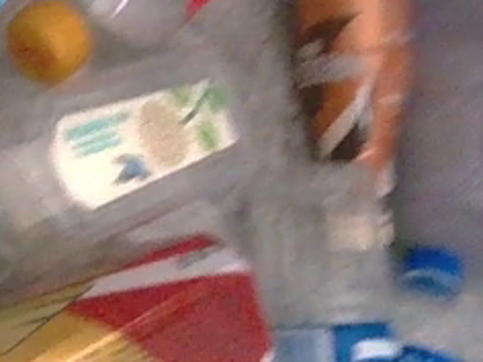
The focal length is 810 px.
After a horizontal flip of the image, would the orange-brown bottle at (353, 66) sit on the right side of the orange cap at (52, 39)?
Answer: No.
An arrow in the image starts at the orange-brown bottle at (353, 66) and ends at the orange cap at (52, 39). Ignoring vertical movement, which way does it point, left or right?
Answer: Left.
